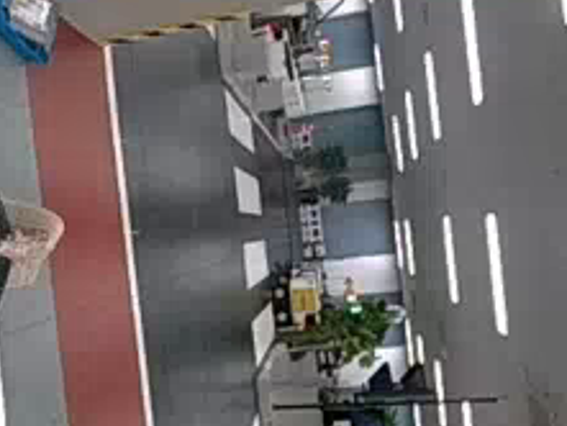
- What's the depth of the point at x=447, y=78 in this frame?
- around 771.2 cm
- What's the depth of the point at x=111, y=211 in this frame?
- around 281.1 cm
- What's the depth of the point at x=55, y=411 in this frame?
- around 196.6 cm
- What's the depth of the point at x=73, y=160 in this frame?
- around 242.9 cm
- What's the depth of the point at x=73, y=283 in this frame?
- around 226.7 cm
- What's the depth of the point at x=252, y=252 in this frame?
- around 721.8 cm
